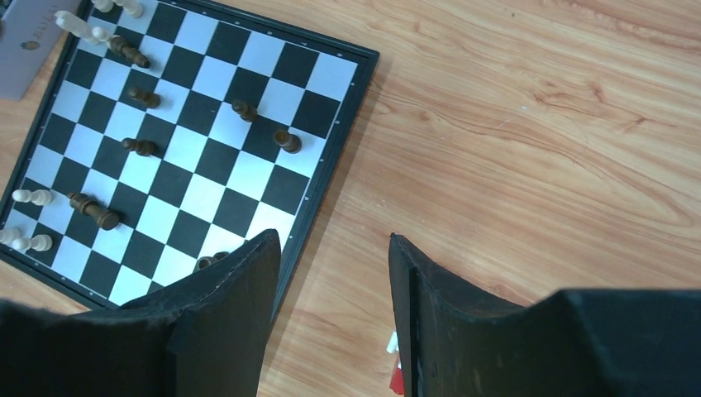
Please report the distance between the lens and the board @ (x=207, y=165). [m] About 0.324 m.
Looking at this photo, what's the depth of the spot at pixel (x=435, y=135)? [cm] About 31.1 cm.
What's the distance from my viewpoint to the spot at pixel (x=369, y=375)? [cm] About 30.6 cm.
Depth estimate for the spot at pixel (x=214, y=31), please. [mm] About 334 mm.
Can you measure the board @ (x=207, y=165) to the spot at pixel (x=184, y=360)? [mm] About 286 mm.
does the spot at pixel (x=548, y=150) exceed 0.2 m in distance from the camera Yes.
